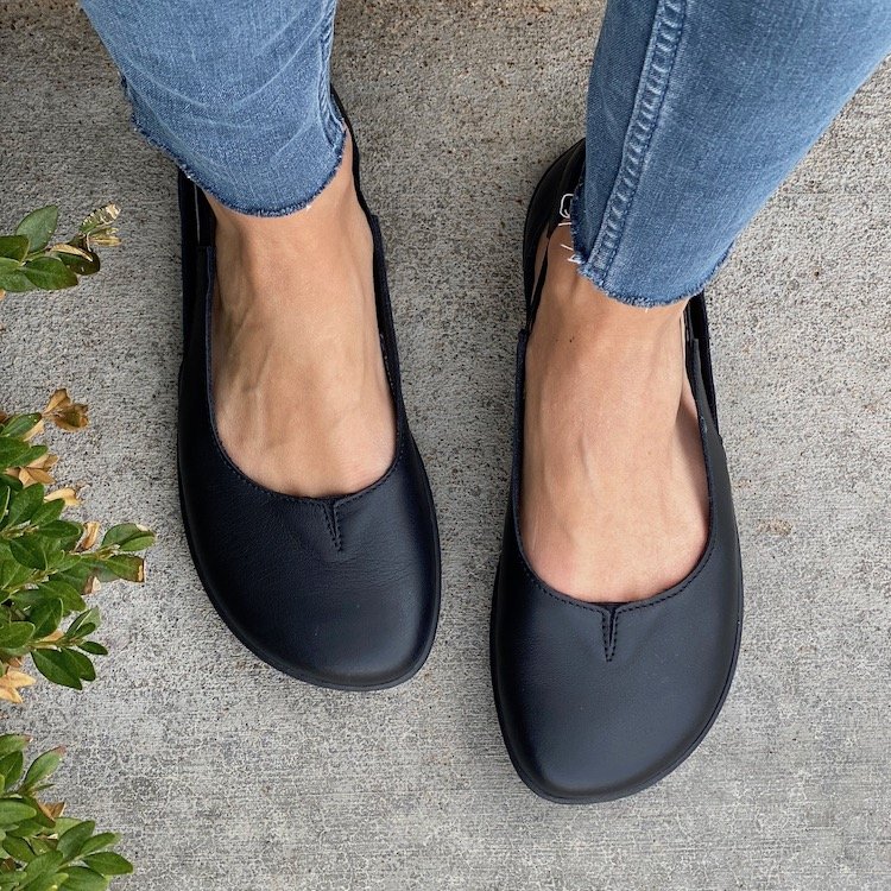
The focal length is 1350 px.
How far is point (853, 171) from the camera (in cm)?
63.4
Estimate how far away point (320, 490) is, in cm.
55.1
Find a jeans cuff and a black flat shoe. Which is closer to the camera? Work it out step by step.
Jeans cuff: pixel (219, 193), depth ~ 46.3 cm
Black flat shoe: pixel (614, 656), depth ~ 54.3 cm
Comparison: 46.3 < 54.3
Closer: jeans cuff
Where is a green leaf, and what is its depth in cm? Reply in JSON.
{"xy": [49, 273], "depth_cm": 44.0}
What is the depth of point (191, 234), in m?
0.590
